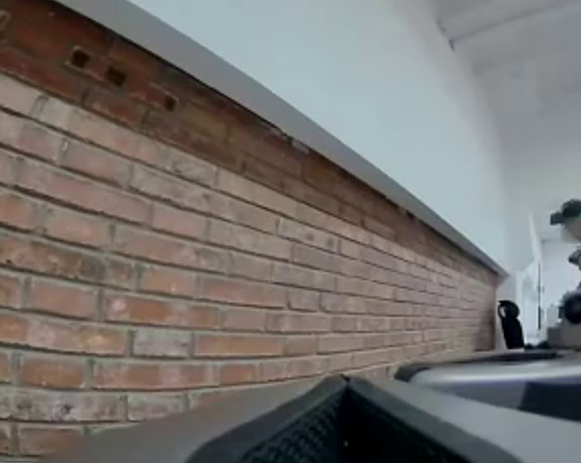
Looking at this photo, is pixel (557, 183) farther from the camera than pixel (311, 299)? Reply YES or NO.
YES
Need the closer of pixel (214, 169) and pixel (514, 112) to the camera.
pixel (214, 169)
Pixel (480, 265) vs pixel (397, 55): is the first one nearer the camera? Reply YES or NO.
NO
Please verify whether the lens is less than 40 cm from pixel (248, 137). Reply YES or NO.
NO
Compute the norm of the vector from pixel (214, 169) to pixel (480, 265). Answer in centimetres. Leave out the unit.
224.4
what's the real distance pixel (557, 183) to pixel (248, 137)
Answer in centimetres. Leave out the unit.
323.8
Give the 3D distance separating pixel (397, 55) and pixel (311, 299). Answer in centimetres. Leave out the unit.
102.5
